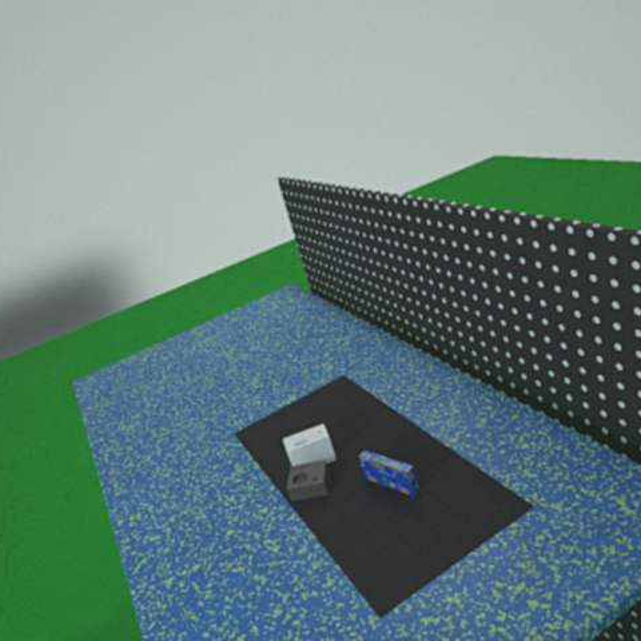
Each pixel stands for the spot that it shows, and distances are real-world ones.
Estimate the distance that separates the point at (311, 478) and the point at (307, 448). Approximately 71 millimeters
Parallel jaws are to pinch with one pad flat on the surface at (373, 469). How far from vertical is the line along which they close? Approximately 89°
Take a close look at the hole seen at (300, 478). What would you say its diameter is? Approximately 32 millimeters
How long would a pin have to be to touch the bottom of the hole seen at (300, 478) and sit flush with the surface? Approximately 10 millimeters
